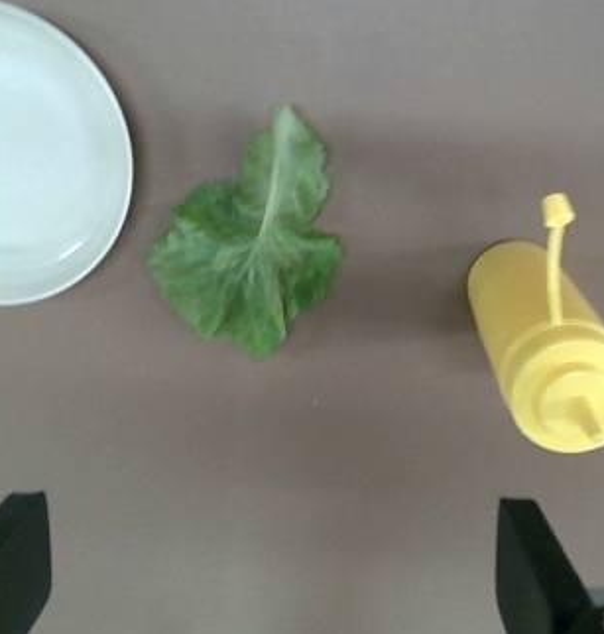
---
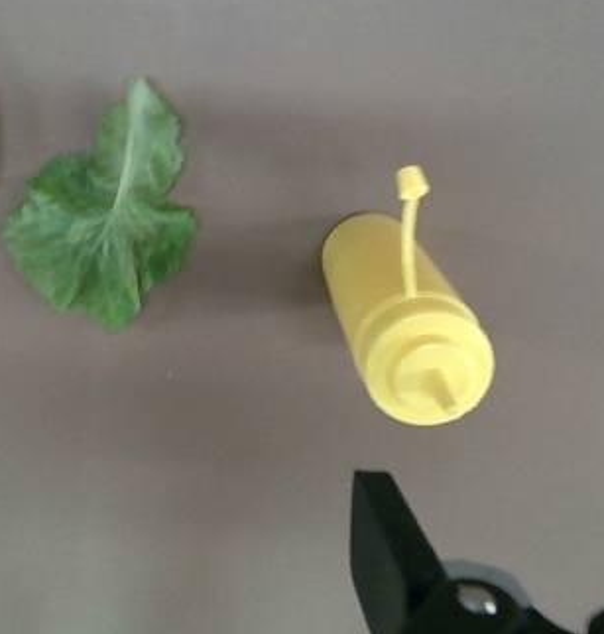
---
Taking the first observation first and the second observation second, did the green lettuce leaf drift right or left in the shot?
Left
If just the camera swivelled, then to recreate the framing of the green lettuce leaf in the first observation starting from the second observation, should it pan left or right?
Left
